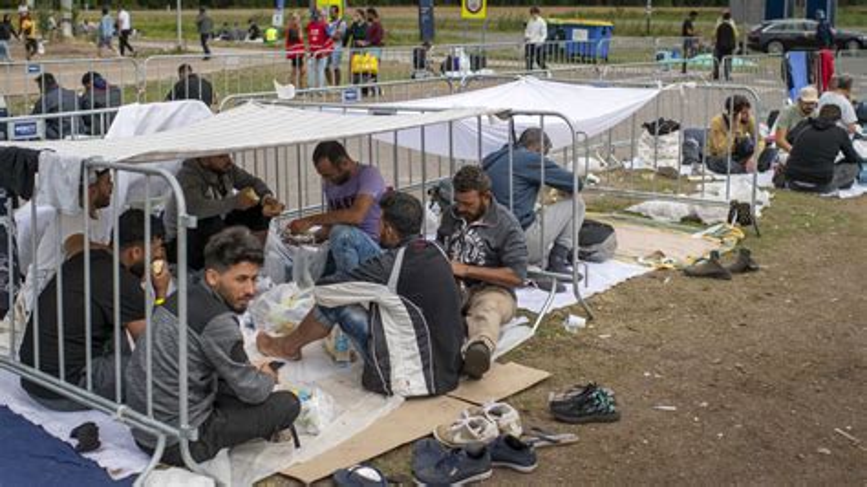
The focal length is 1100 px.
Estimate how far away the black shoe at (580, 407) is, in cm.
566.4
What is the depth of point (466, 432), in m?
5.180
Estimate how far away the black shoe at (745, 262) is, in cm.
883.2
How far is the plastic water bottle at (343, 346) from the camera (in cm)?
625.8
